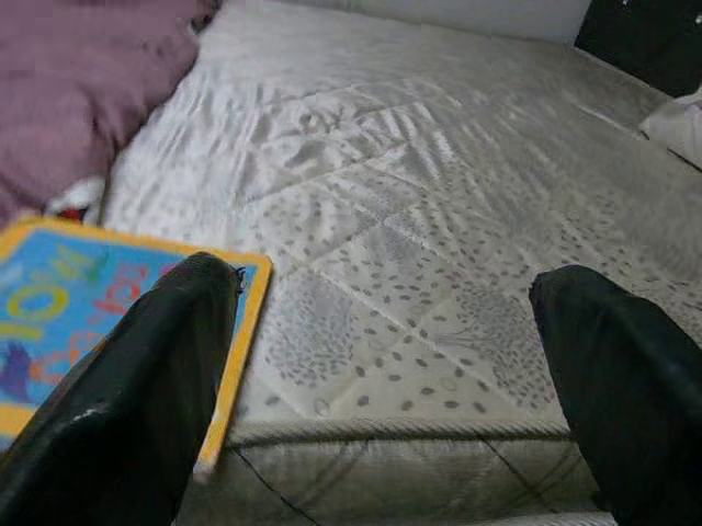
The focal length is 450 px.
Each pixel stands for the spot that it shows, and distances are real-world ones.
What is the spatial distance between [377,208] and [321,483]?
0.885 ft

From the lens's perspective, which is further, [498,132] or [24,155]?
[498,132]

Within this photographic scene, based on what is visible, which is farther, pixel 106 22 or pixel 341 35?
pixel 341 35

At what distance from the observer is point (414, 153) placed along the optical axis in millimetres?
571

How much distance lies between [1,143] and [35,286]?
0.171 m

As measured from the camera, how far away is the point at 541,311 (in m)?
0.099

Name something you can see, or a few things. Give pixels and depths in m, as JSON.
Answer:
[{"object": "book", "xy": [100, 318], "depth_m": 0.275}]

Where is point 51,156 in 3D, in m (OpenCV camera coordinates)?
(-0.252, -0.086, 0.370)

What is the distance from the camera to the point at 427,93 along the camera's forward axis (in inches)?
30.92

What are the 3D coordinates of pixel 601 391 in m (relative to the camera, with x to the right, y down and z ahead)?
(0.043, 0.023, 0.076)

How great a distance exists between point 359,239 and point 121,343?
34.4cm

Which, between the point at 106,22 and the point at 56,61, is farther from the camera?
the point at 106,22

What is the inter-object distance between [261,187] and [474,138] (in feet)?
1.160

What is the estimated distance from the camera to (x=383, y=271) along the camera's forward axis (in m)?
0.372

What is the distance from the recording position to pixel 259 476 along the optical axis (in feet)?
0.798

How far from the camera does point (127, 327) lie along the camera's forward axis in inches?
2.56

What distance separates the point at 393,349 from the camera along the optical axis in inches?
12.12

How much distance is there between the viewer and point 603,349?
0.074 meters
